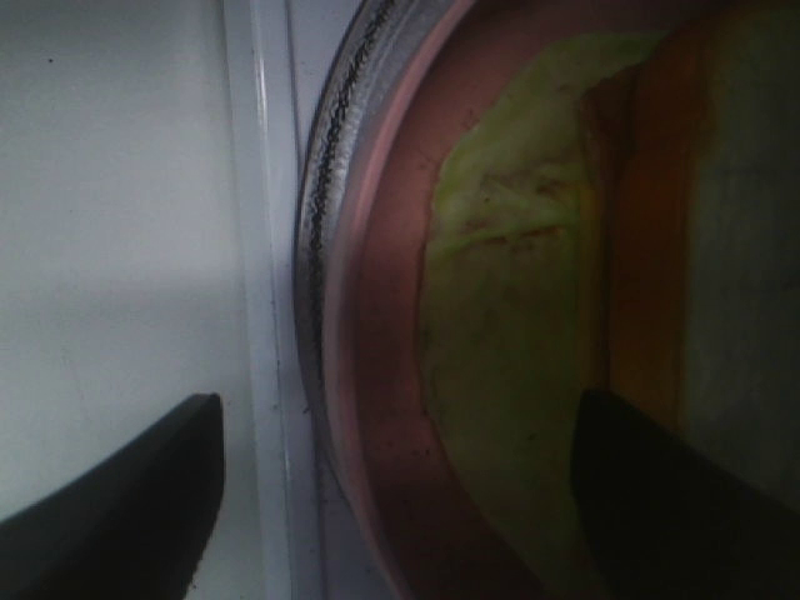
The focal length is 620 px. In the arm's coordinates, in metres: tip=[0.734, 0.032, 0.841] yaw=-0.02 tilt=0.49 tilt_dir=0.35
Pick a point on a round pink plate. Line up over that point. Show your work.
Round pink plate: at (376, 376)
Where the gripper would land: (329, 379)
Gap right in the image ≈ 0.009 m
Gap up in the image ≈ 0.001 m
Image right, in the arm's axes = (cos(yaw), sin(yaw)) = (cos(-0.02), sin(-0.02)) = (1.000, -0.020)
Image up, in the arm's axes = (-sin(yaw), cos(yaw)) = (0.020, 1.000)
Move = gap right · image right + gap up · image up = 0.009 · (1.000, -0.020) + 0.001 · (0.020, 1.000) = (0.009, 0.001) m
Target = tip + move = (0.734, 0.032) + (0.009, 0.001) = (0.743, 0.033) m
Distance to move = √(0.009² + 0.001²) = 0.009 m
Lined up before the move (within 0.02 m)? 0.009 < 0.02, so yes
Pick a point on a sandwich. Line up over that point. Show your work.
Sandwich: at (525, 325)
Where the gripper would land: (329, 379)
Gap right in the image ≈ 0.047 m
Gap up in the image ≈ 0.012 m
Image right, in the arm's axes = (cos(yaw), sin(yaw)) = (cos(-0.02), sin(-0.02)) = (1.000, -0.020)
Image up, in the arm's axes = (-sin(yaw), cos(yaw)) = (0.020, 1.000)
Move = gap right · image right + gap up · image up = 0.047 · (1.000, -0.020) + 0.012 · (0.020, 1.000) = (0.047, 0.011) m
Target = tip + move = (0.734, 0.032) + (0.047, 0.011) = (0.781, 0.043) m
Distance to move = √(0.047² + 0.011²) = 0.048 m
Lined up before the move (within 0.02 m)? 0.048 ≥ 0.02, so no
